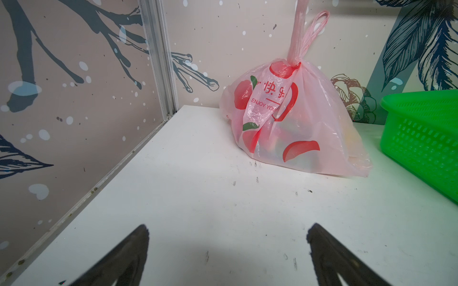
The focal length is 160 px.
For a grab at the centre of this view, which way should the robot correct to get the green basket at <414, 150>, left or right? right
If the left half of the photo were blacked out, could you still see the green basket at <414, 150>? yes
